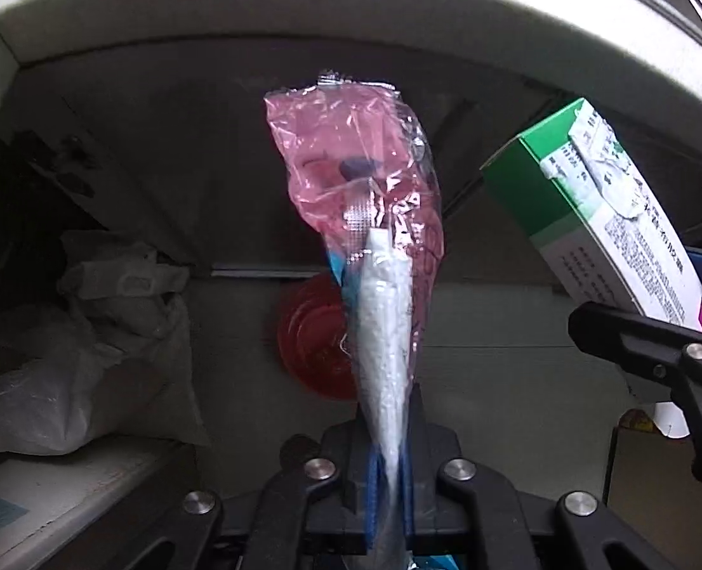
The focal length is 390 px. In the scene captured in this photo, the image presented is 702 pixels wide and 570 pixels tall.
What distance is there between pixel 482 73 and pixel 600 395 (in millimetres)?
1126

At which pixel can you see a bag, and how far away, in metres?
(77, 361), 0.414 metres

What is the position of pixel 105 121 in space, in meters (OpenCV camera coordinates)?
(-0.212, -0.138, 0.260)

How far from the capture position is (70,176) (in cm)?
35.1

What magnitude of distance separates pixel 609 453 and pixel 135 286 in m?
1.346

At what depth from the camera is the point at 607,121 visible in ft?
0.742

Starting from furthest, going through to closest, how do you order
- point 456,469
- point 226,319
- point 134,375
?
point 226,319 > point 134,375 > point 456,469

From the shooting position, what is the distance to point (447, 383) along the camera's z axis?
912 mm

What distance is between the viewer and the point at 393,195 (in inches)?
3.99

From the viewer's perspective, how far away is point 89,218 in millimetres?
502

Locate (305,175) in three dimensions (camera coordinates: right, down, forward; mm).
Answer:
(-13, -30, 105)

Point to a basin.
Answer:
(315, 335)

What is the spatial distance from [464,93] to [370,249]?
20.1cm

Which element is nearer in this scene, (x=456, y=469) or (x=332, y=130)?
(x=456, y=469)

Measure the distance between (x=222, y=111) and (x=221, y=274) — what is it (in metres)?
0.617

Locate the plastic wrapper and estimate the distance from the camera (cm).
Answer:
(363, 221), 9.8 cm

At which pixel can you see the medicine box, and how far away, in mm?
(591,221), 101 mm

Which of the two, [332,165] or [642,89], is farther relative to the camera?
[642,89]

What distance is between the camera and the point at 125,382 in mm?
561

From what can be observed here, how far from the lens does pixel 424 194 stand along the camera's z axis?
10.5 cm

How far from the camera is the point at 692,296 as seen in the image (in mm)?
109
